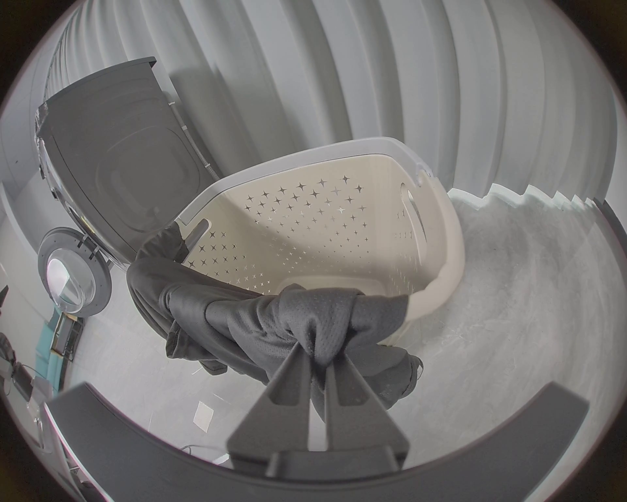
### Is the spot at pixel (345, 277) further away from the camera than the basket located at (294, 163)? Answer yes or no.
yes

